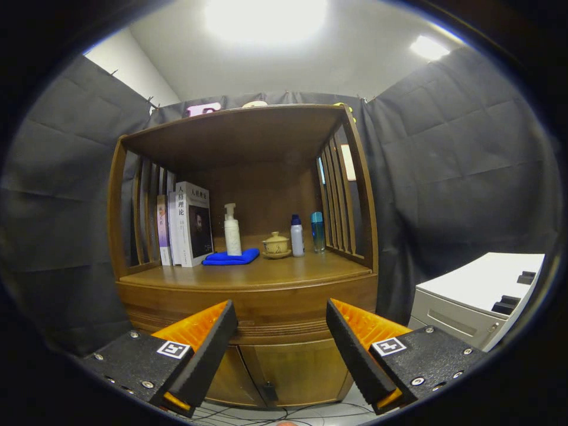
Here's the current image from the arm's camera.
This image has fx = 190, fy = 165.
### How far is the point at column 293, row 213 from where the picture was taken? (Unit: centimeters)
79.8 cm

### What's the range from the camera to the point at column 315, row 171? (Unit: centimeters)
80.4 cm

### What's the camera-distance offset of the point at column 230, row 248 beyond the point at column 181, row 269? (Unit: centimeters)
14.8 cm

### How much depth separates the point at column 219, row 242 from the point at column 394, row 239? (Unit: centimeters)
46.1 cm

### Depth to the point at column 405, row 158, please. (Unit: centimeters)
116.6 cm

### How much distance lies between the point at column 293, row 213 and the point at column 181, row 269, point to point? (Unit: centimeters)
49.3 cm

